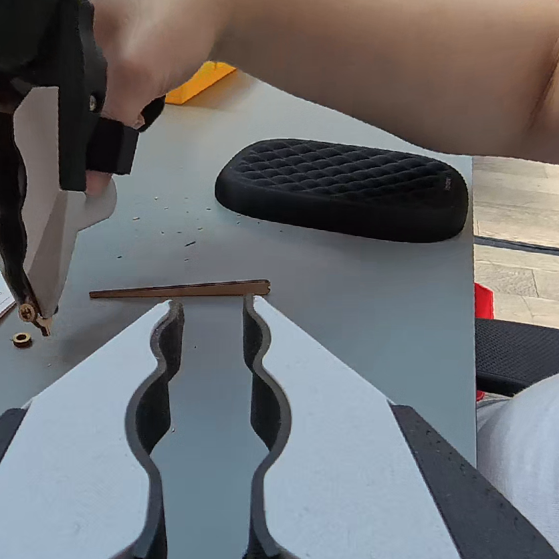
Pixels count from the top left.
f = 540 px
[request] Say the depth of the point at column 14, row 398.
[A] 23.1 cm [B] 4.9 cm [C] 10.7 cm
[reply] [A] 23.1 cm
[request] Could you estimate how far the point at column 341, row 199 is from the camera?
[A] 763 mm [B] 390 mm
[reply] [B] 390 mm
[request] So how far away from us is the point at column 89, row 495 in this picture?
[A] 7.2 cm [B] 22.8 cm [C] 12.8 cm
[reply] [A] 7.2 cm
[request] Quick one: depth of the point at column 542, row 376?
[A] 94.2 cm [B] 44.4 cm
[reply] [B] 44.4 cm
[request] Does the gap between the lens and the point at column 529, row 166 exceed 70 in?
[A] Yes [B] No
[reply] [A] Yes
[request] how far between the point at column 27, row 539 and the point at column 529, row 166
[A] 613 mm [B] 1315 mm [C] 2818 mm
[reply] [C] 2818 mm
